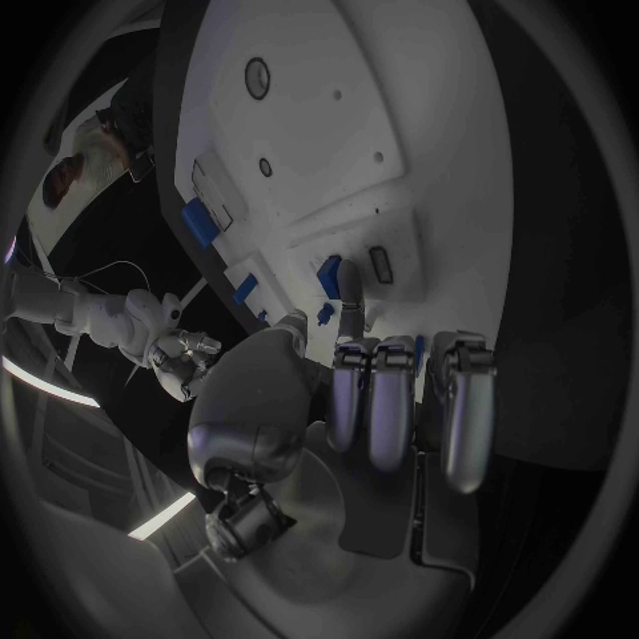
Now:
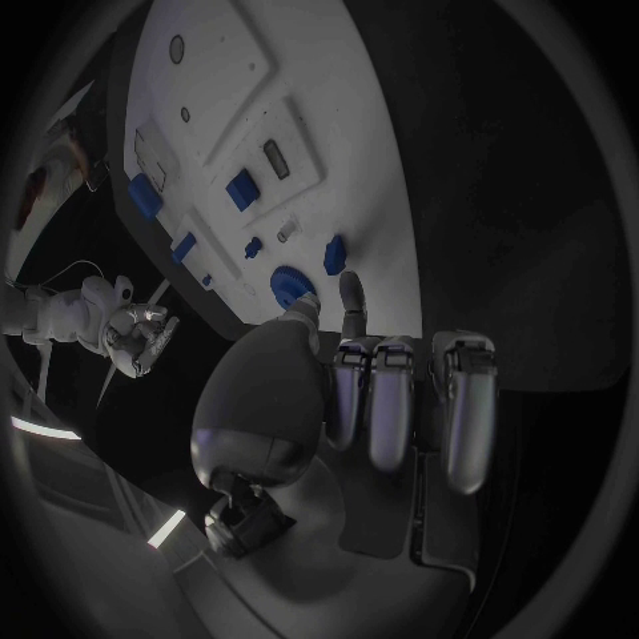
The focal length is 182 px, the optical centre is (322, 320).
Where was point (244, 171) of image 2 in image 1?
[337, 257]
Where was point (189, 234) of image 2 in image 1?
[251, 276]
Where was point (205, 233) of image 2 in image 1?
[270, 281]
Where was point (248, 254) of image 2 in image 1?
[321, 321]
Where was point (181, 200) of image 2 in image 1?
[244, 240]
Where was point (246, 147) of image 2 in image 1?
[346, 237]
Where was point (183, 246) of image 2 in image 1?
[244, 287]
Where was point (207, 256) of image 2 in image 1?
[267, 298]
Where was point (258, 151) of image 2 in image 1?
[362, 249]
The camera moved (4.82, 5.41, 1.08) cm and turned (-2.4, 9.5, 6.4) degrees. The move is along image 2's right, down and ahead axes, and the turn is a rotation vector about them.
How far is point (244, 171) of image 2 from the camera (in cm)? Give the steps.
Same point in image 1: (337, 257)
Lens distortion: too large to triangulate
Estimated depth ≈ 12.0 cm
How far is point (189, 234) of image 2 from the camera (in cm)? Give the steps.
Same point in image 1: (251, 276)
Lens distortion: too large to triangulate
Estimated depth ≈ 21.0 cm
